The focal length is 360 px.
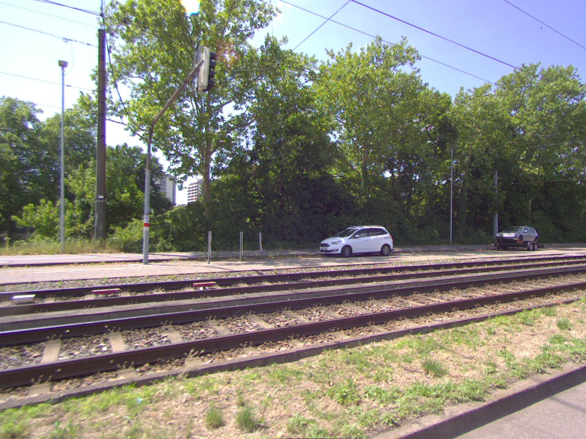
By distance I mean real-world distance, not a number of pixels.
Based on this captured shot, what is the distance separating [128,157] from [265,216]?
57998 millimetres

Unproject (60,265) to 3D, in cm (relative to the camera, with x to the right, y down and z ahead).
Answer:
(-791, 152, 1274)

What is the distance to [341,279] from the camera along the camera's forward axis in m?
9.21

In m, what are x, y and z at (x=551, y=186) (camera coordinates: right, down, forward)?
(30.00, -3.74, 40.39)

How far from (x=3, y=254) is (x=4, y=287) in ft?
30.6

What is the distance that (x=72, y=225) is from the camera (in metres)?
20.3

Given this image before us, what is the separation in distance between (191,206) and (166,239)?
125 inches

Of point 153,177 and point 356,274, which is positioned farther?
point 153,177

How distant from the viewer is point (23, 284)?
819 centimetres

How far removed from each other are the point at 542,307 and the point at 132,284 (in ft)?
26.3

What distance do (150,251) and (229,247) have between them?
458cm

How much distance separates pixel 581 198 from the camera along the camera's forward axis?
45264 mm

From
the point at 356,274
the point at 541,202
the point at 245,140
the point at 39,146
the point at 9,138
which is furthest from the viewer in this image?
the point at 39,146

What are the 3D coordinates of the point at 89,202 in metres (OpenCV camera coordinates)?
(-11.35, -0.90, 20.81)

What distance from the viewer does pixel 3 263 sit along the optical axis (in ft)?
44.6

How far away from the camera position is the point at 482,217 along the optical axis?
38.5 m

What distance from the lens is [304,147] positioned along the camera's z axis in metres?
23.7

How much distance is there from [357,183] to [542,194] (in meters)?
28.9

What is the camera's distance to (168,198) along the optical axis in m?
80.3

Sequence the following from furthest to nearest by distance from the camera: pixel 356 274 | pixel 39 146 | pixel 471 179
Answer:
1. pixel 39 146
2. pixel 471 179
3. pixel 356 274

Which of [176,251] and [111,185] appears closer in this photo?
[176,251]

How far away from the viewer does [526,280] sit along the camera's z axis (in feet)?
31.1

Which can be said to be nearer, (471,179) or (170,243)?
(170,243)
